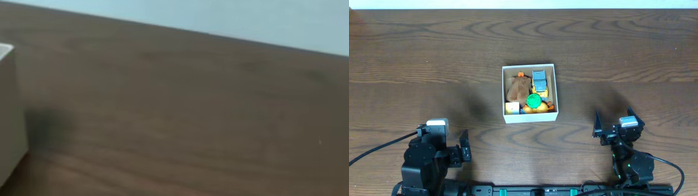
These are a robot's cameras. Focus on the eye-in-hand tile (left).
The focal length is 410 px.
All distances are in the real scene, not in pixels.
**Question:** Find the distance between point (105, 74) and point (114, 125).
**Answer:** 3.9 in

**Question:** Who's farther from the camera here, point (114, 125) or point (105, 74)?
**Answer:** point (105, 74)

**Question:** What's the distance to point (197, 54) from the camera position?
**Answer:** 21.6 in

**Question:** In terms of distance to the camera, which is greater: point (141, 0) or point (208, 113)?
**Answer:** point (141, 0)

**Question:** What depth would a depth sensor at the camera report for point (299, 20)?
**Answer:** 22.3 in

**Question:** please estimate depth for point (120, 177)
**Answer:** 13.6 in

**Question:** How far does point (299, 20) sit from point (197, 54)?
**Answer:** 6.2 in

